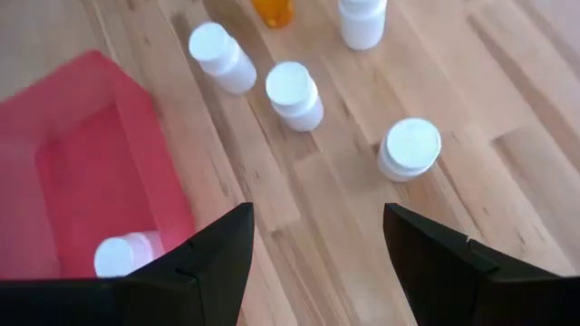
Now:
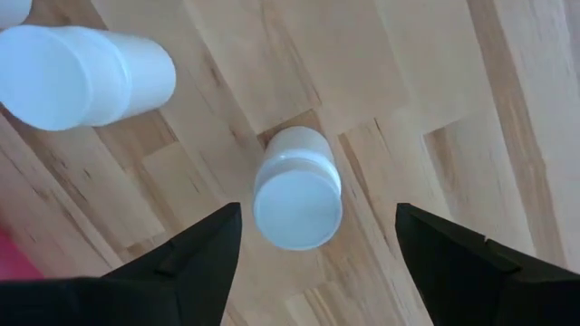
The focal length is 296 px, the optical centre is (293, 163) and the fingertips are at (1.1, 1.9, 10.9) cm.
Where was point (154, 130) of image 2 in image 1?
[305, 145]
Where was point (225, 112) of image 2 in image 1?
[350, 131]
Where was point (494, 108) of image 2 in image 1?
[536, 119]
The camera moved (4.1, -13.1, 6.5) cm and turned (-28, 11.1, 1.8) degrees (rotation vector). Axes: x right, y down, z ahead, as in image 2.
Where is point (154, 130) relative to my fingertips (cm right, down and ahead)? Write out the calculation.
Match in image 1: (305, 145)
Lens distortion: small
Without the rotation = (305, 145) rotated by (28, -11.1, -1.8) degrees = (240, -20)
Disparity in y = -20 − 130 = -150 px
Pixels from centre = -20 − 163 = -183 px
Depth = (focal length × move down − pixels from centre × move ahead) ÷ disparity = (296 × (-13.1) − (-183) × 6.5) ÷ (-150) = (-3877.6 − (-1189.5)) ÷ (-150) = -2688.1 ÷ (-150) = 17.9 cm
Right of the camera = (x − centre x) × depth ÷ focal length = (154 − 293) × 17.9 ÷ 296 = -8.4 cm
Down from the camera = (y − centre y) × depth ÷ focal length = (130 − 163) × 17.9 ÷ 296 = -2.0 cm
Offset = (right, down, depth) − fingertips = (-8.4, -2.0, 17.9) − (1.1, 1.9, 10.9) = (-9.5, -3.9, 7.0) cm
Is that point where the fingertips would close? no
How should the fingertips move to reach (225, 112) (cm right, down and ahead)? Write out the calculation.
Match in image 1: (350, 131)
Lens distortion: small
Without the rotation = (350, 131) rotated by (28, -11.1, -1.8) degrees = (292, -37)
Disparity in y = -37 − 112 = -149 px
Pixels from centre = -37 − 163 = -200 px
Depth = (focal length × move down − pixels from centre × move ahead) ÷ disparity = (296 × (-13.1) − (-200) × 6.5) ÷ (-149) = (-3877.6 − (-1300)) ÷ (-149) = -2577.6 ÷ (-149) = 17.3 cm
Right of the camera = (x − centre x) × depth ÷ focal length = (225 − 293) × 17.3 ÷ 296 = -4.0 cm
Down from the camera = (y − centre y) × depth ÷ focal length = (112 − 163) × 17.3 ÷ 296 = -3.0 cm
Offset = (right, down, depth) − fingertips = (-4.0, -3.0, 17.3) − (1.1, 1.9, 10.9) = (-5.1, -4.9, 6.4) cm
Is that point where the fingertips would close? no
